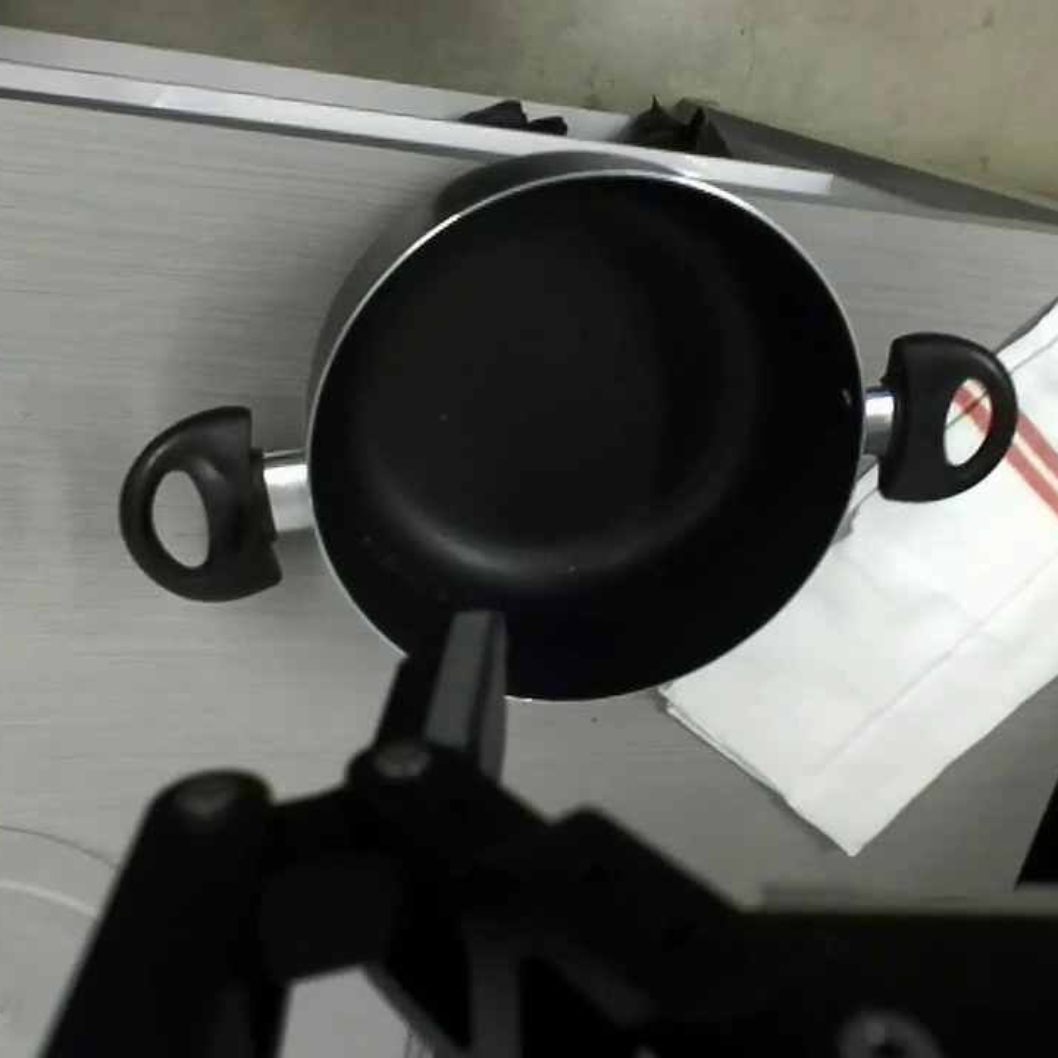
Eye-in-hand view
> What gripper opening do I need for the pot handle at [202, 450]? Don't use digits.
five centimetres
